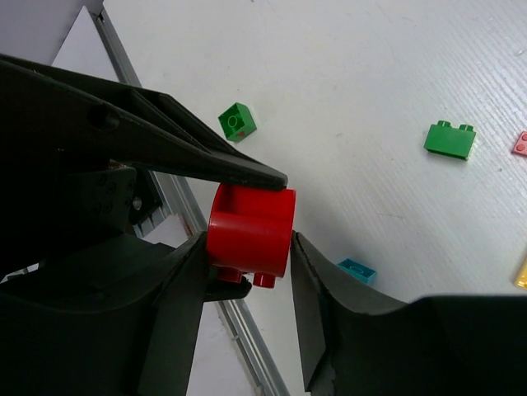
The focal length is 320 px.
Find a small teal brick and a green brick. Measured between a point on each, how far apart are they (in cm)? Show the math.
Small teal brick: at (354, 266), depth ~ 30.7 cm
Green brick: at (447, 140), depth ~ 24.6 cm
Gap in the image plane ~ 12.1 cm
Depth gap = 30.7 - 24.6 = 6.1 cm
Straight-line distance = sqrt(gap in the image plane**2 + depth gap**2) = sqrt(12.1**2 + 6.1**2) = 13.6 cm
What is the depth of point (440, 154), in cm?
27.5
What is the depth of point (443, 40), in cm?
27.2
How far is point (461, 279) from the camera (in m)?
0.269
